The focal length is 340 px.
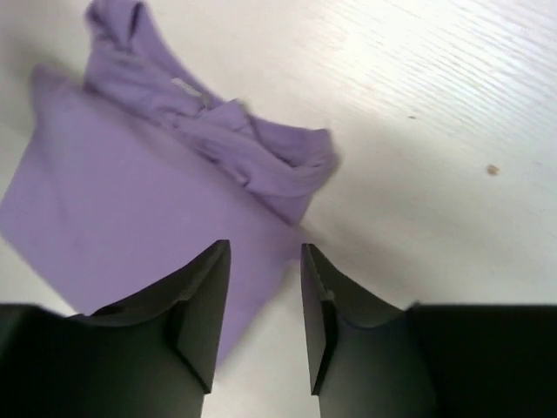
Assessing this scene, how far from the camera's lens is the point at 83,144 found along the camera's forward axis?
25.5 centimetres

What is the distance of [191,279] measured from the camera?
0.099 metres

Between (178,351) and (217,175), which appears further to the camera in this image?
(217,175)

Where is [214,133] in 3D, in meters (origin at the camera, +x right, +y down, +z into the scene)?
(-0.046, -0.058, 0.244)

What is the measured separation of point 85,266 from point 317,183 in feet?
0.658

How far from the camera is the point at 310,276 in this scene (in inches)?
4.28

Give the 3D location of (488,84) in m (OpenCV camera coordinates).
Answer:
(0.120, -0.074, 0.193)

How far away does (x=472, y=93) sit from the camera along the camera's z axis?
7.73 inches

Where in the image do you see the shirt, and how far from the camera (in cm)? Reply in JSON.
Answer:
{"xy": [130, 205], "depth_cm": 25.6}

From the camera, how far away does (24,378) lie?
3.5 cm

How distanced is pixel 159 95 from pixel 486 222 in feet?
0.820

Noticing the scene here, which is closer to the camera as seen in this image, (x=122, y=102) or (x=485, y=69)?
(x=485, y=69)

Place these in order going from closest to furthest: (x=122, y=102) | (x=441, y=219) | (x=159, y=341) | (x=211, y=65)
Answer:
1. (x=159, y=341)
2. (x=441, y=219)
3. (x=211, y=65)
4. (x=122, y=102)

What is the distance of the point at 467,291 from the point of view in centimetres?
22.4

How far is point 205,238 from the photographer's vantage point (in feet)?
0.814

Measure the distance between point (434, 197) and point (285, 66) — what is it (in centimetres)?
13.0

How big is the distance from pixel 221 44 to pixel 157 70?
0.191ft

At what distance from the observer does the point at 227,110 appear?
0.242 m
